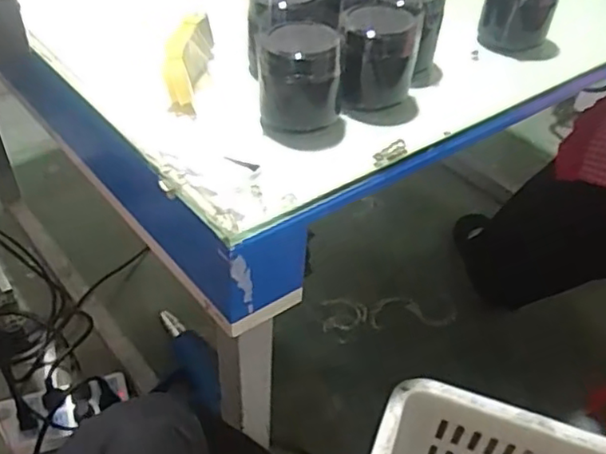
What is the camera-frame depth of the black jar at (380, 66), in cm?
53.9
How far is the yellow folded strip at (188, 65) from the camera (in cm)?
55.6
